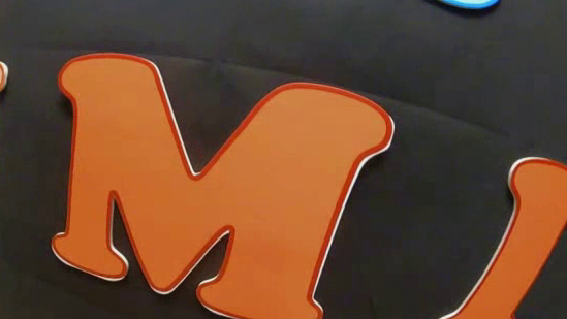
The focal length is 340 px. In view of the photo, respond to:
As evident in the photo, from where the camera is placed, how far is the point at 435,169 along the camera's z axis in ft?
1.015

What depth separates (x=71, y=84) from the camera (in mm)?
316

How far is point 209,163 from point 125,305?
0.804ft

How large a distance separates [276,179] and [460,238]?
0.215 meters

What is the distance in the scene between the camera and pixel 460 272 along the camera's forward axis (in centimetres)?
31.9

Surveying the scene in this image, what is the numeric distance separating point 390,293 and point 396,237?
76mm

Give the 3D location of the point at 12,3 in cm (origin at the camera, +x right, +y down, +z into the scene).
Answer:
(-38.2, -28.9, 31.8)

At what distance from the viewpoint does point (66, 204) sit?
335 millimetres

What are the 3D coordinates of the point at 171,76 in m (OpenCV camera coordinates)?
(-0.109, -0.097, 0.312)

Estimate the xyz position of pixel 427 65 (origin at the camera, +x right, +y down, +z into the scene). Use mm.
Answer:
(148, -108, 300)

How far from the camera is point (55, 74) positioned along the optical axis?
1.050ft

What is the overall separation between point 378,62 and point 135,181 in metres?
0.283

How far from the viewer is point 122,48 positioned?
313 mm

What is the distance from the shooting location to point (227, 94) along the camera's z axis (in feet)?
1.023

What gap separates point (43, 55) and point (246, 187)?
1.053 ft

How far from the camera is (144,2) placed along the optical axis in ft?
1.016

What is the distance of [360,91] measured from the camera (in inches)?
12.03

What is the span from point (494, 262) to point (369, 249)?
16.4cm

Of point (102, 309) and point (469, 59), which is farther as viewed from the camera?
point (102, 309)
